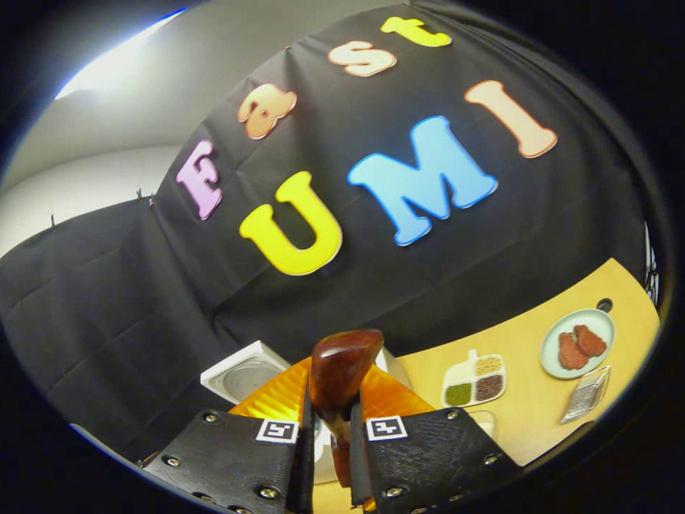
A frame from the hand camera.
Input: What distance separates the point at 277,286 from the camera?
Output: approximately 79.3 centimetres
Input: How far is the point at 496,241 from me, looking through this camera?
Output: approximately 56.3 centimetres
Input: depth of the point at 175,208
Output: approximately 83.7 centimetres
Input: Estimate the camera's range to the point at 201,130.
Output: approximately 69.9 centimetres
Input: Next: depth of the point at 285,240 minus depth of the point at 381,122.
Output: approximately 16.5 centimetres
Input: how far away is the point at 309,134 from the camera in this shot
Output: approximately 60.7 centimetres
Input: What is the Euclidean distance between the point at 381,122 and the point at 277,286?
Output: approximately 70.2 centimetres
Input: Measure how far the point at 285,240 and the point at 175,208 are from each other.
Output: approximately 63.5 centimetres
